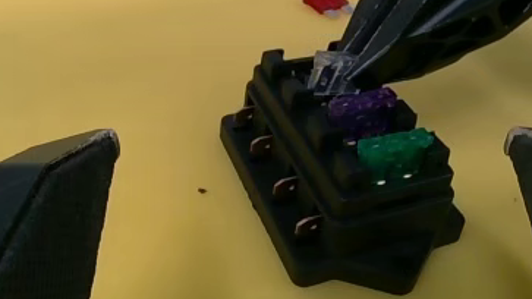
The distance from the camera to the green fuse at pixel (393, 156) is six inches.
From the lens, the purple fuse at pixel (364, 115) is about six inches away.
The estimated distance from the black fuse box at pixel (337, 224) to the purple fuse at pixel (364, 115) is one inch.
